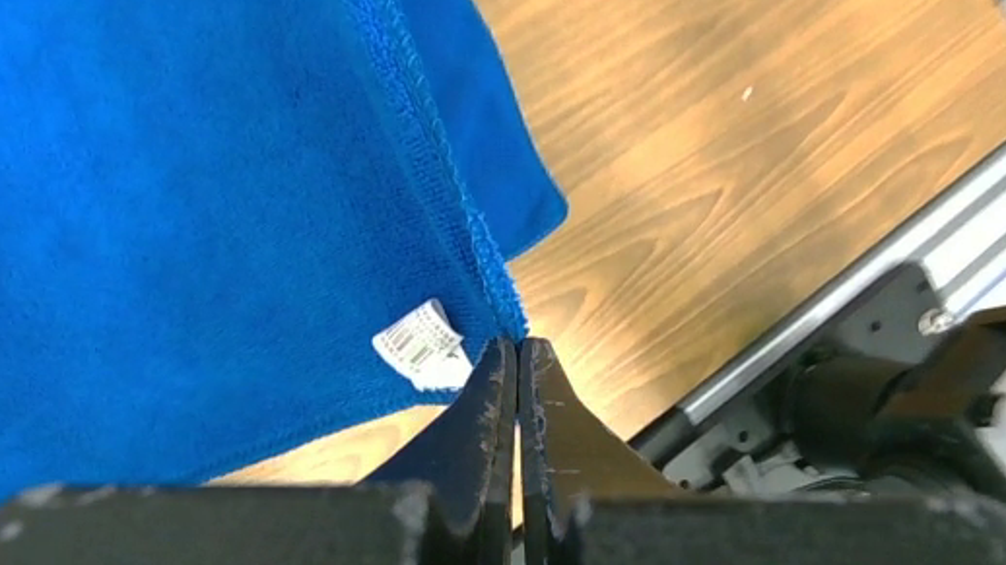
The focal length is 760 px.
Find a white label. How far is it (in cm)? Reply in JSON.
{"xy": [418, 344], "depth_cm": 31.0}
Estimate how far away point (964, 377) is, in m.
0.281
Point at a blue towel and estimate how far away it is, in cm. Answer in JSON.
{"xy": [212, 131], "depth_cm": 29.0}
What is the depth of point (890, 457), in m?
0.296
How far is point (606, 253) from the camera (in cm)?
35.9
